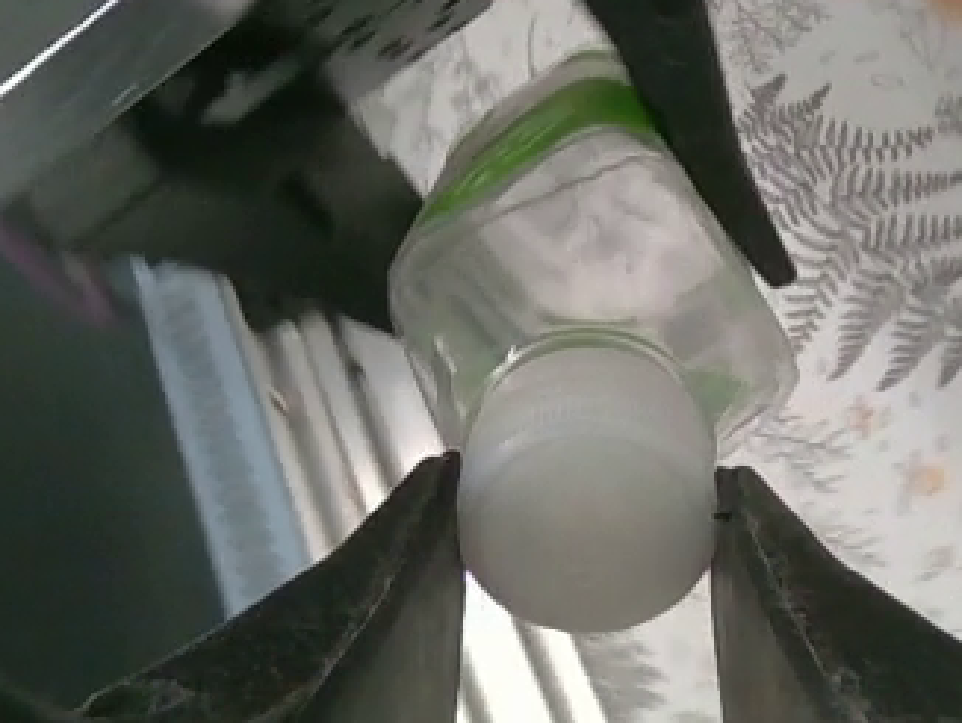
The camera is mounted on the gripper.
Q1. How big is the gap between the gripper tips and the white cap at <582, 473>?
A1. approximately 0.7 inches

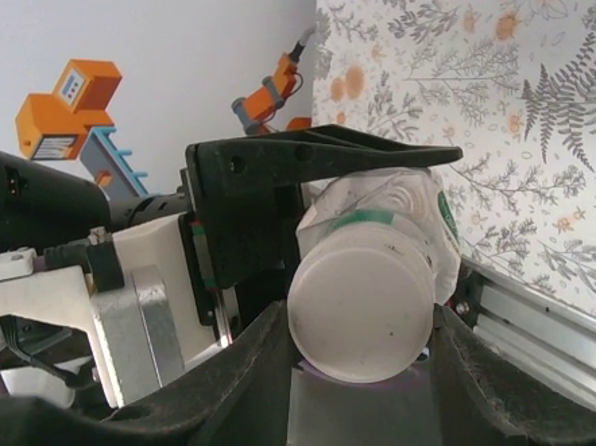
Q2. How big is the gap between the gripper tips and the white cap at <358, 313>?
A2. approximately 0.6 inches

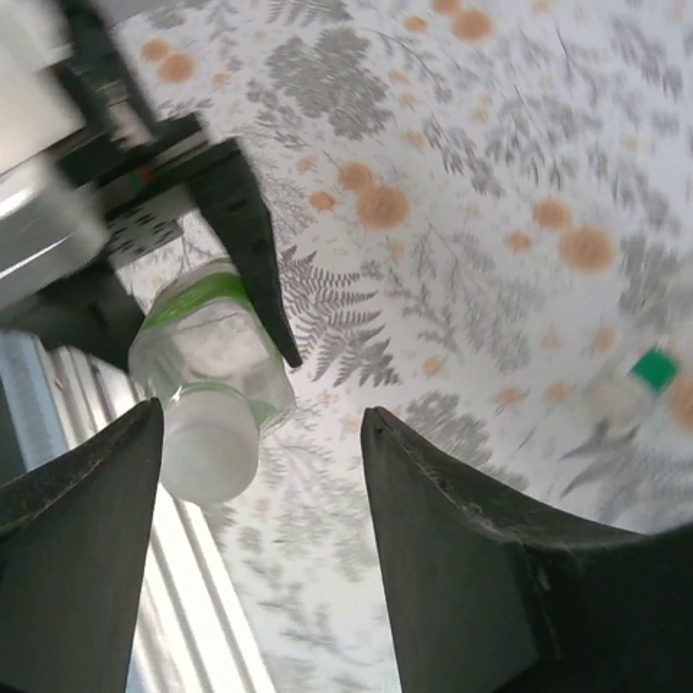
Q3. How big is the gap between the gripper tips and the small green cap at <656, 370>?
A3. approximately 14.2 inches

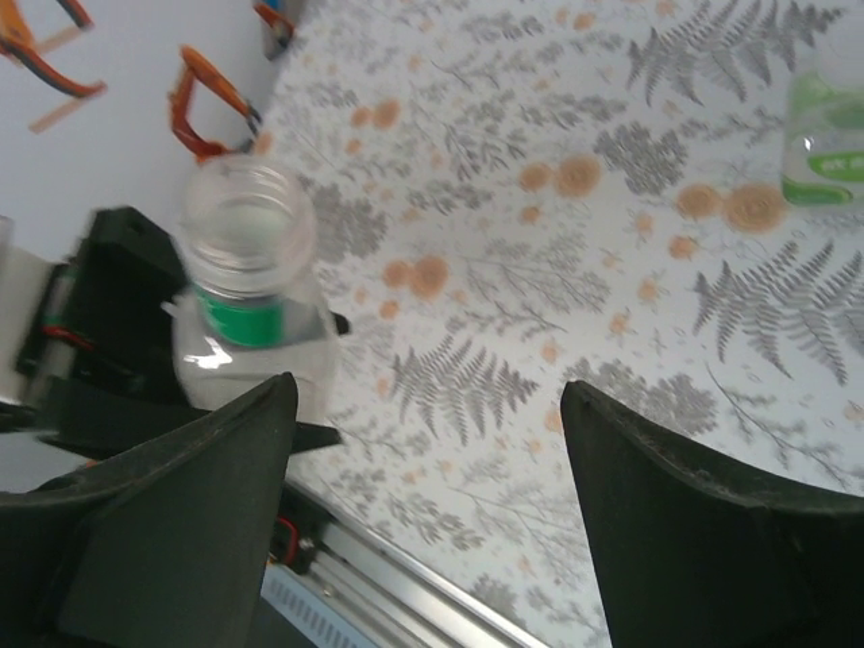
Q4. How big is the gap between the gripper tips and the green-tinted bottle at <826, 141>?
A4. approximately 11.5 inches

